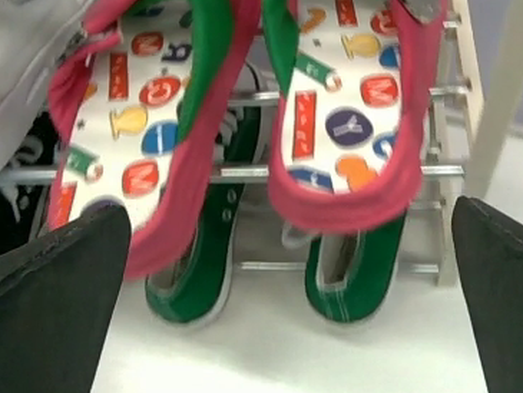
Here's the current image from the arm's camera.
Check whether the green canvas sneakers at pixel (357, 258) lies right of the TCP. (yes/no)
yes
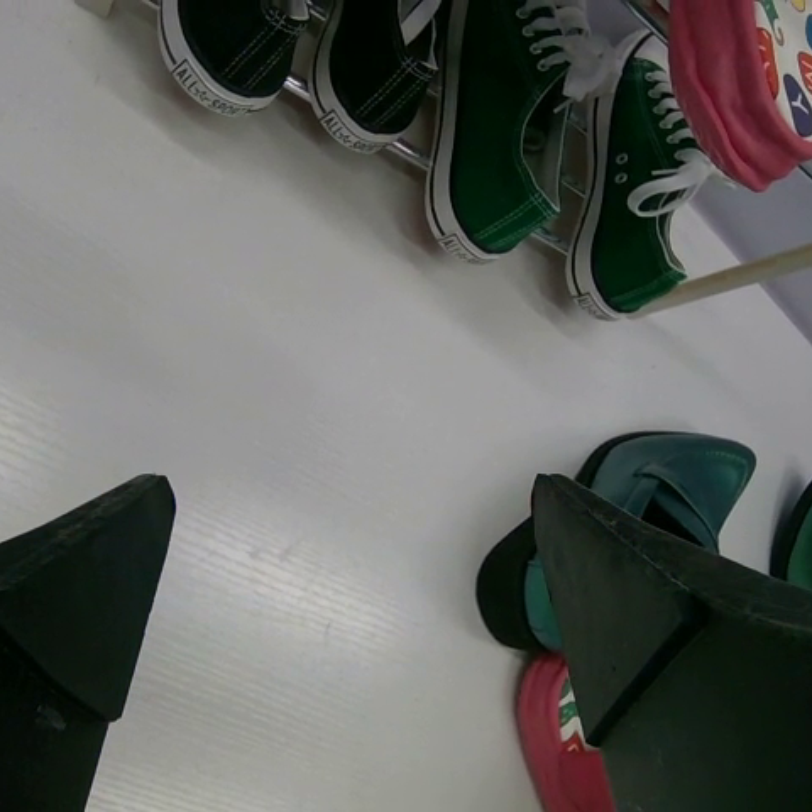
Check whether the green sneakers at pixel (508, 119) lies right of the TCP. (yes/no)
yes
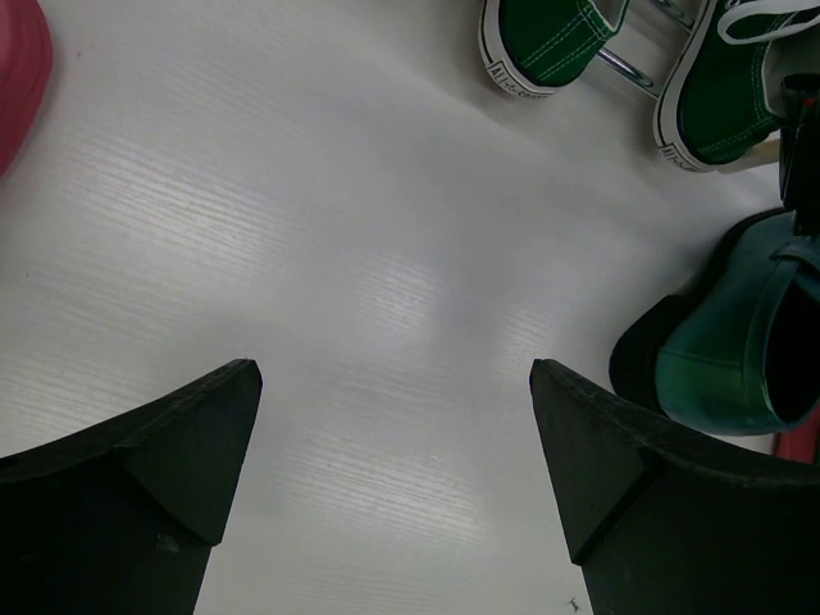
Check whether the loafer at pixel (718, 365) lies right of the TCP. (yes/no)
yes
